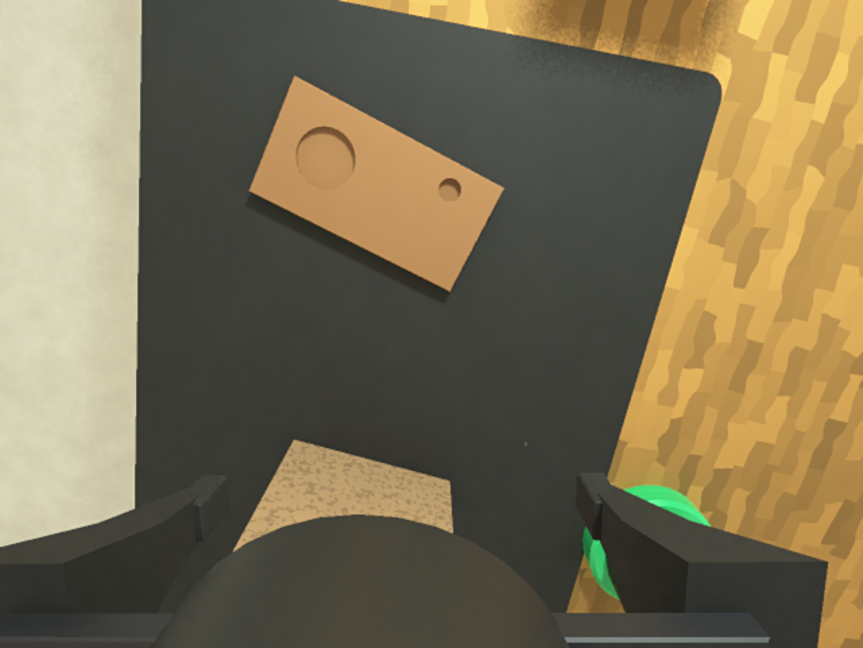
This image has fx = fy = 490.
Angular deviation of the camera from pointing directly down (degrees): 15
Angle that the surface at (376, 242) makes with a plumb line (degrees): 90
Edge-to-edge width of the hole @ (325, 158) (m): 0.035
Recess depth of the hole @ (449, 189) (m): 0.004
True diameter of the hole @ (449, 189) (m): 0.014
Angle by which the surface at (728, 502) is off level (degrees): 0
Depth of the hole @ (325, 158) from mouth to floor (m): 0.004
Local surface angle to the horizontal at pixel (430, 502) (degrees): 90
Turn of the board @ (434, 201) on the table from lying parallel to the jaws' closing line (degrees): 28
